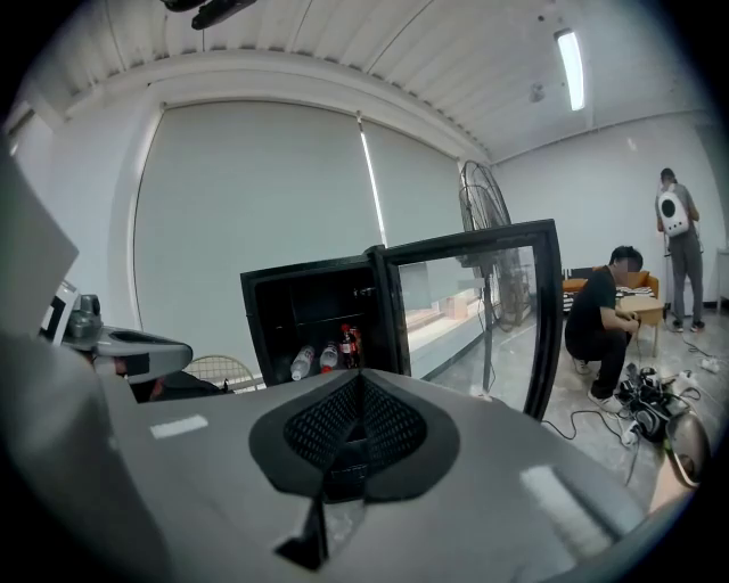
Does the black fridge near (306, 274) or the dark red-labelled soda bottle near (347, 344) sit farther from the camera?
the dark red-labelled soda bottle
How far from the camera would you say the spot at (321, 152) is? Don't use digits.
one hundred ten centimetres
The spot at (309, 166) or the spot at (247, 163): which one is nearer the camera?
the spot at (247, 163)
